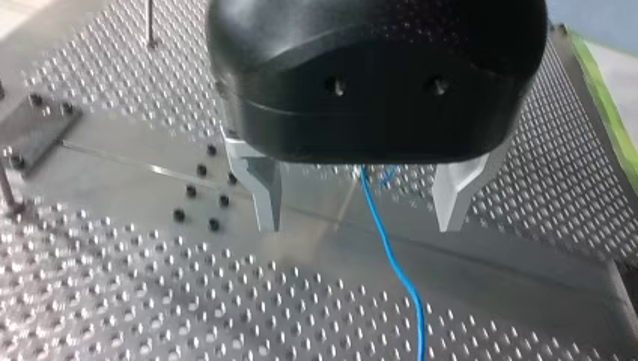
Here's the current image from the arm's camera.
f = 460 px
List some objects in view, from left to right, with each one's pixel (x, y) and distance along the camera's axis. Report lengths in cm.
- metal rod: [6, 190], 34.6 cm
- black screw: [17, 161], 38.9 cm
- gray metal plate: [30, 130], 41.7 cm
- black screw: [36, 100], 44.0 cm
- metal rod: [151, 41], 55.9 cm
- black screw: [178, 214], 39.7 cm

